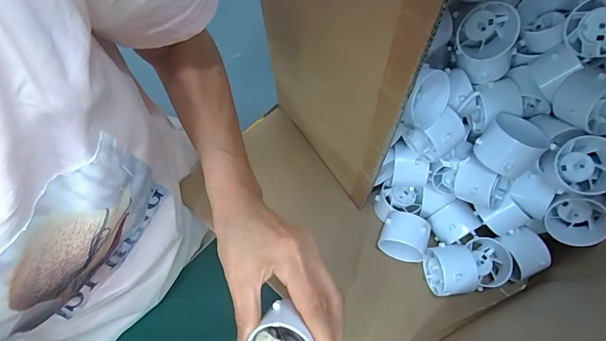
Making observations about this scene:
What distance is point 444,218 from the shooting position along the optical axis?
0.386m

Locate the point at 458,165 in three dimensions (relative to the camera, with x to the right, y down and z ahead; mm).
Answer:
(148, -5, 338)

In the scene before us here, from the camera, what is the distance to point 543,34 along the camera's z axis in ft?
1.057

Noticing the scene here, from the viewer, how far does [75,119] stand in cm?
17.4

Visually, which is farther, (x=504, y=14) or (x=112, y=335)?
(x=112, y=335)

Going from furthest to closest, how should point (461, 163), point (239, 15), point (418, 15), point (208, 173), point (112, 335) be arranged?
point (239, 15) > point (112, 335) > point (461, 163) > point (208, 173) > point (418, 15)

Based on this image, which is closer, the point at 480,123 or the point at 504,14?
the point at 504,14

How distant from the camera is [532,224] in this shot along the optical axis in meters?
0.366

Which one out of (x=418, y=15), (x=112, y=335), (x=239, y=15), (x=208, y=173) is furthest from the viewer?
(x=239, y=15)

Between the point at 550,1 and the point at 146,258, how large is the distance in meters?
0.463

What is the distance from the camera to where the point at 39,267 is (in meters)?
0.210

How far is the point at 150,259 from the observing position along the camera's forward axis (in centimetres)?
35.3

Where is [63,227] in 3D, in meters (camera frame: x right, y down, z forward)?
(-0.146, 0.035, 0.216)

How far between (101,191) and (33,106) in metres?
0.063

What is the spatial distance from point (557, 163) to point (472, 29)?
14.2 centimetres

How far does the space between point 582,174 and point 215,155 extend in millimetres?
324

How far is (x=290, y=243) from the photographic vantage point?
9.32 inches

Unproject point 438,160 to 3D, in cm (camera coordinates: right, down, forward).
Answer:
(13.4, -1.0, 35.0)

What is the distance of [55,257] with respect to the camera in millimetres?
218

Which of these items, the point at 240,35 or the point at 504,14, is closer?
the point at 504,14

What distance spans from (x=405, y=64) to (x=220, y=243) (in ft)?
0.581

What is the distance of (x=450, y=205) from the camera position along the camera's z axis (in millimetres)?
383

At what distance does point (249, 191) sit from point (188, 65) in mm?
123
